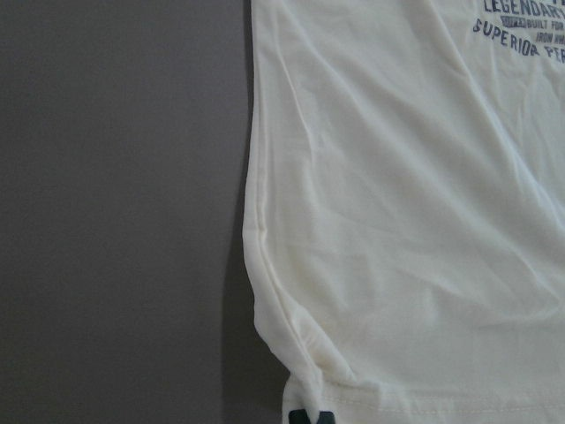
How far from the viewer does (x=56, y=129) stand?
17.4 centimetres

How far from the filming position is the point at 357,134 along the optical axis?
21.3 cm

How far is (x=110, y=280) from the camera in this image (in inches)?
6.70

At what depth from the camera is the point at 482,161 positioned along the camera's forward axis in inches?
9.10

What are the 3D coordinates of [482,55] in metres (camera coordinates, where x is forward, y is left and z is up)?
(0.248, -0.121, 0.097)

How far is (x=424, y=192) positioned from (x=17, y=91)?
19.7 cm

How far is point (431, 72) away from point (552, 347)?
0.17 meters

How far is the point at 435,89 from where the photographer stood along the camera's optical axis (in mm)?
231

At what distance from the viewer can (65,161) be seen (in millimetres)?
173

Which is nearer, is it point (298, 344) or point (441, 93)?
point (298, 344)

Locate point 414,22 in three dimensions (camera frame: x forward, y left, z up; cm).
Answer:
(23.6, -7.6, 11.0)

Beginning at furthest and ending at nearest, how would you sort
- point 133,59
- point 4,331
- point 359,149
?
1. point 359,149
2. point 133,59
3. point 4,331

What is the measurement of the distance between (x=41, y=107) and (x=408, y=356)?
0.662 feet

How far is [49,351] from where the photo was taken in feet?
0.52

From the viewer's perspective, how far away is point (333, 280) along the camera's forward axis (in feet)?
0.64

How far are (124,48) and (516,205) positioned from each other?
0.22 meters

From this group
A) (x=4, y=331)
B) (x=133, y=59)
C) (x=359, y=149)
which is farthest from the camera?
(x=359, y=149)

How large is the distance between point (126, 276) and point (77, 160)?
0.177 feet

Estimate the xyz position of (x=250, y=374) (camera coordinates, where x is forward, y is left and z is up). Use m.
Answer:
(0.179, 0.014, -0.070)

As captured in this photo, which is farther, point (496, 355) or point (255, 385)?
point (496, 355)

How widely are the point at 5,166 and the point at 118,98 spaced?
5.4 centimetres

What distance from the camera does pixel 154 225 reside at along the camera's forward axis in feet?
0.59

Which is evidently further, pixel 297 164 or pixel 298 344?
pixel 297 164
